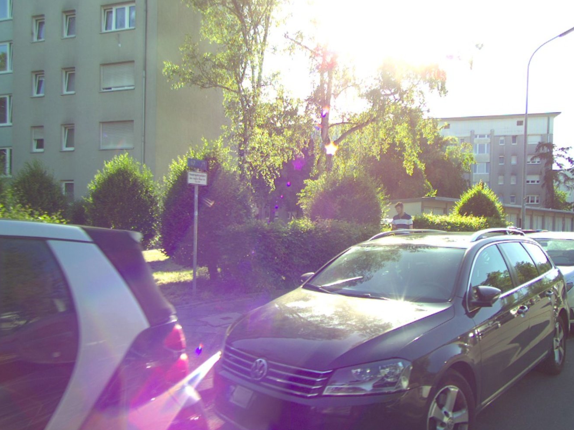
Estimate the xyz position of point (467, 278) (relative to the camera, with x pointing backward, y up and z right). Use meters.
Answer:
(-4.12, -0.57, 1.68)

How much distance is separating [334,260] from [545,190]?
66195 mm

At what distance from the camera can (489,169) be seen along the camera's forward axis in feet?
205

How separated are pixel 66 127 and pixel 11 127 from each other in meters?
3.23

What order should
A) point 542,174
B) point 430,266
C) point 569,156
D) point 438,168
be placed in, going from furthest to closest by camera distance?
point 542,174
point 569,156
point 438,168
point 430,266

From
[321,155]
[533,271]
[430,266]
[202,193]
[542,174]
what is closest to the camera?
[533,271]

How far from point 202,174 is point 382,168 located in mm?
27498

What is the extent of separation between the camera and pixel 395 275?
187 inches

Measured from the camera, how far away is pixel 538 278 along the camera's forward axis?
4.27m

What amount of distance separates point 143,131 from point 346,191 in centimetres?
1143

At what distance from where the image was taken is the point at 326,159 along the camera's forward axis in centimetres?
2072

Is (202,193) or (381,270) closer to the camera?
(381,270)

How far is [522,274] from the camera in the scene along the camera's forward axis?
174 inches

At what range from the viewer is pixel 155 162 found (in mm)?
19359

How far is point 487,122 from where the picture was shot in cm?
6265

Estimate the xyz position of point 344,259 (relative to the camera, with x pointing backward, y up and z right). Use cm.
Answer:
(-437, -44, 57)

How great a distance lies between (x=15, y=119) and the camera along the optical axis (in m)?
21.3

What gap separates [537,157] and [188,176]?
213ft

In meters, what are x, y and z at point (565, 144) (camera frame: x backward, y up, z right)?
(-55.24, 8.19, 33.99)

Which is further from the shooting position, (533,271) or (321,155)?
(321,155)

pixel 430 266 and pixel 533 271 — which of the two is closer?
pixel 533 271

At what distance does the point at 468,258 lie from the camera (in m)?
3.62

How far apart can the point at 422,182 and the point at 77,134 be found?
22.2 m
